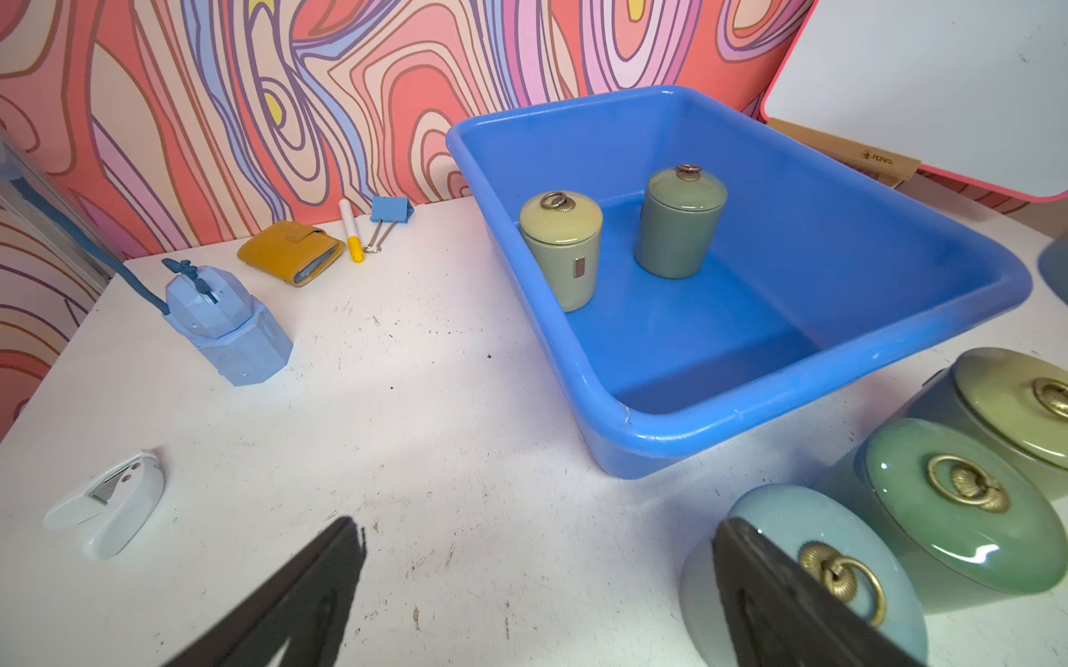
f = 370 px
- If a marble started at the blue basket @ x=840, y=279 and rolled straight toward the right edge of the photo, would it cross the photo's centre line?
- no
- Is the right half of the image free of the part of the blue basket @ x=840, y=279?
- no
